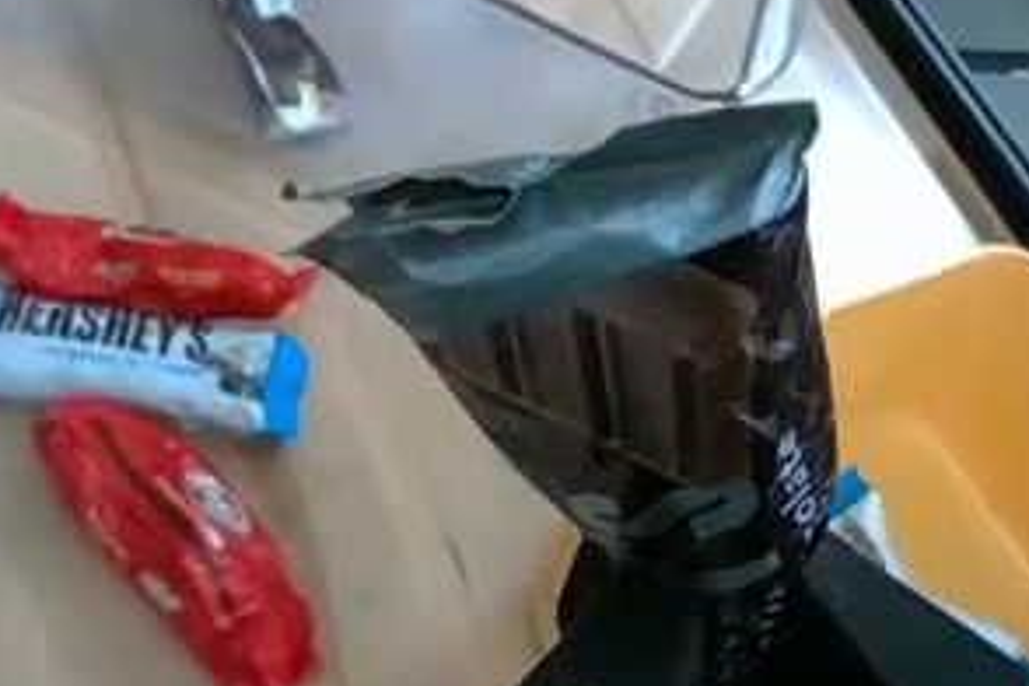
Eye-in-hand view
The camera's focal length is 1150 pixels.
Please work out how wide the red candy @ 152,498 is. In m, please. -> About 0.029 m, judging by the image.
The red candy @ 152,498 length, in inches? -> Roughly 3.4 in.
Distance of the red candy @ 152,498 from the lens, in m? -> About 0.269 m.
